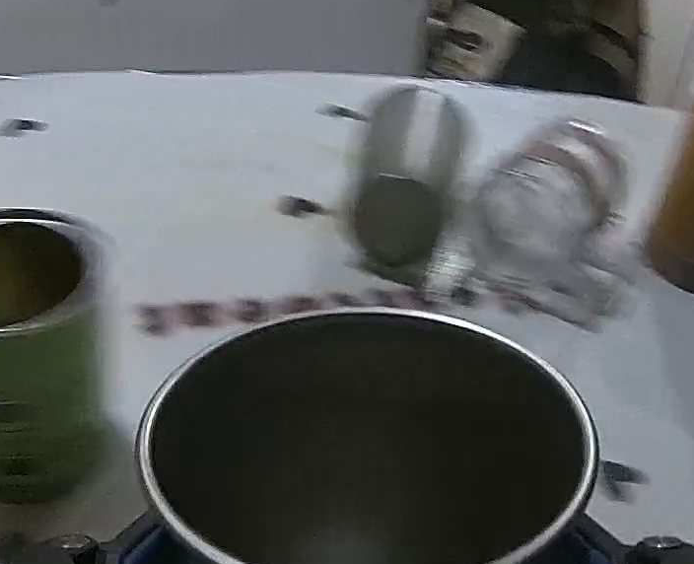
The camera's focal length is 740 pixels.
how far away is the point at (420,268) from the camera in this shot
About 41.9 centimetres
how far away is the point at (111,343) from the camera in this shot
About 32.6 centimetres
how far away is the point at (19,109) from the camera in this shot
About 51.9 centimetres
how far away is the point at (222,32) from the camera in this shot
About 119.7 centimetres
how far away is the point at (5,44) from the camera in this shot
About 107.8 centimetres
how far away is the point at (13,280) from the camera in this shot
About 25.3 centimetres
